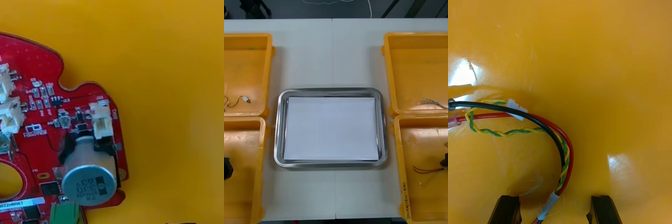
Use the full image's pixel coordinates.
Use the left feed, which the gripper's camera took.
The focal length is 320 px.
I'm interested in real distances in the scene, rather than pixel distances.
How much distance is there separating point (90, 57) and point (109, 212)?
6.2cm

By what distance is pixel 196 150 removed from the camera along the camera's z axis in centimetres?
11.7

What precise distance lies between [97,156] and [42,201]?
0.036 metres

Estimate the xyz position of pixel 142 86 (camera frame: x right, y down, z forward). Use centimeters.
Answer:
(1.0, -0.9, 10.7)

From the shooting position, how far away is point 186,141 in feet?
0.378

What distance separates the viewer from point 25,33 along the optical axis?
98mm

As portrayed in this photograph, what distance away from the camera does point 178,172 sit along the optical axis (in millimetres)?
120

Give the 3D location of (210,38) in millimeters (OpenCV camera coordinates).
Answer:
(32, -24, 102)

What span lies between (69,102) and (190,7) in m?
0.048

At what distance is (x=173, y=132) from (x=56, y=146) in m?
0.042

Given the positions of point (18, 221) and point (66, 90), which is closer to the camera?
point (66, 90)

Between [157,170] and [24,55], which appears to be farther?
[157,170]

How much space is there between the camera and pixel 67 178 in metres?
0.092

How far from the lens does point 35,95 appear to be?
0.095 meters

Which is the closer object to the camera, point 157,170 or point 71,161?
point 71,161

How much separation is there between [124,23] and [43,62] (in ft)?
0.094

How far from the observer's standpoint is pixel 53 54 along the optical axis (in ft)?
0.292

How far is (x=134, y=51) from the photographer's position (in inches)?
4.02

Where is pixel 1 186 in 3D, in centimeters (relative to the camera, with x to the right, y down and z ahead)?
(-4.1, 2.7, 11.7)

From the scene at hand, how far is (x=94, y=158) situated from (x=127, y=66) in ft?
0.107

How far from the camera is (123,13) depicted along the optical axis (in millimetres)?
97
